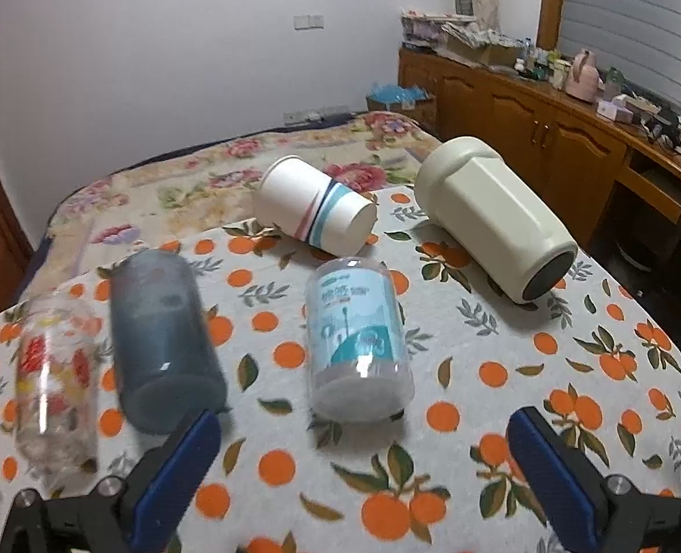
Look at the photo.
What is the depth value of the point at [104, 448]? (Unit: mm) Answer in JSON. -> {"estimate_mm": 169}
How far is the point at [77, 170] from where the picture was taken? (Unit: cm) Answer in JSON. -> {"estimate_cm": 156.3}
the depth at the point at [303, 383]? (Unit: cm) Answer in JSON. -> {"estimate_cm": 21.1}
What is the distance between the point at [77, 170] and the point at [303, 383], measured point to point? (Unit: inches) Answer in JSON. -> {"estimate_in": 84.4}
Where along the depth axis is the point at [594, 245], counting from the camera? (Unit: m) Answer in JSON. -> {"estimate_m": 1.172}
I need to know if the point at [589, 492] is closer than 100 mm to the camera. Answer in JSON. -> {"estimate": true}
